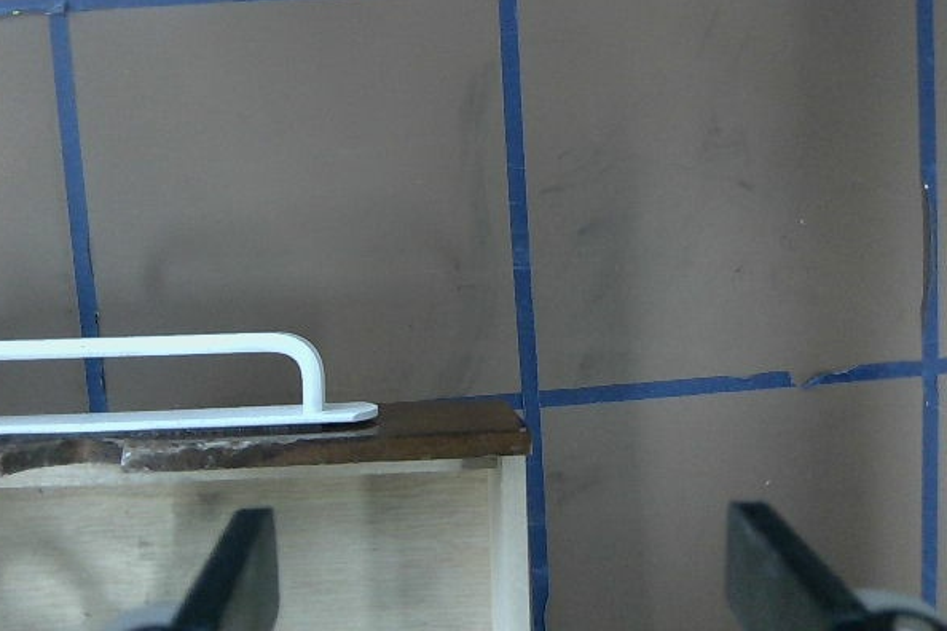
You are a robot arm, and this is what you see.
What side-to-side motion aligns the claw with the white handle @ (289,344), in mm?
70 mm left
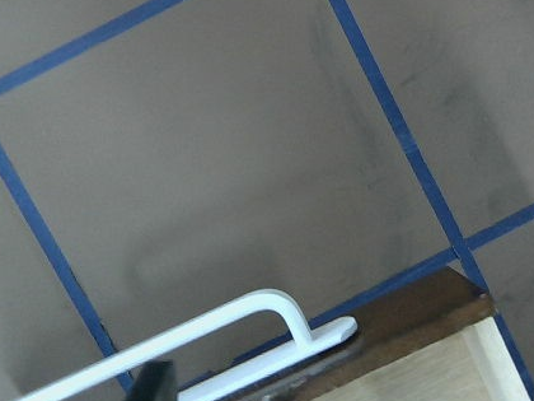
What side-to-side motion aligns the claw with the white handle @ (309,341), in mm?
12 mm left
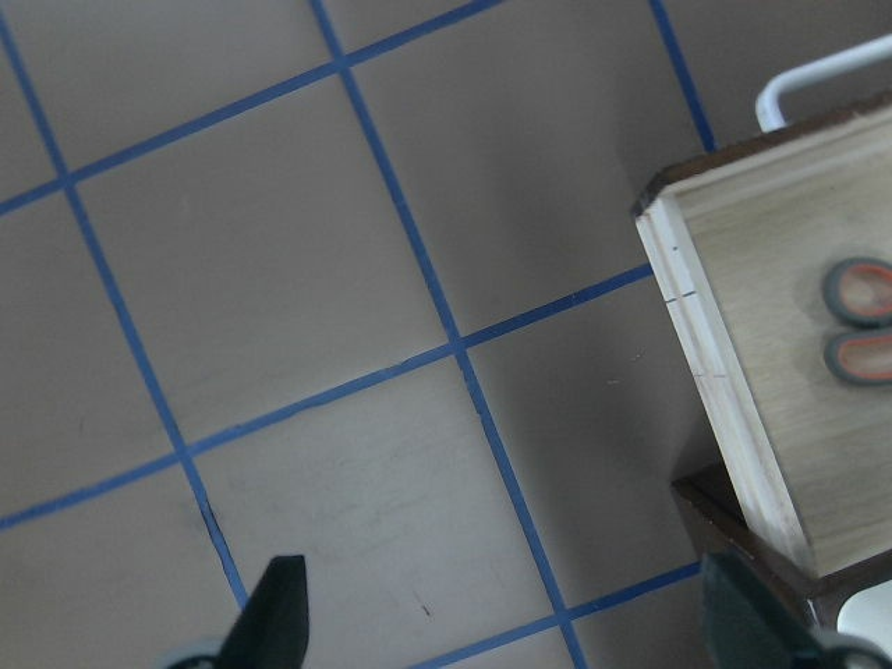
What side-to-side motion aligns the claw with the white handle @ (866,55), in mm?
226 mm right
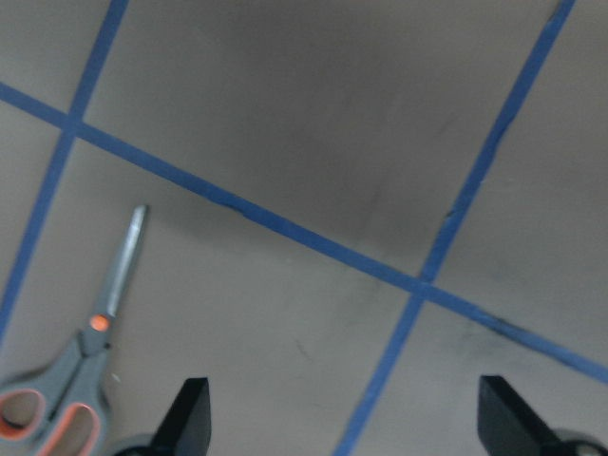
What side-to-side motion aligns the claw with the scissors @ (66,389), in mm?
170 mm left
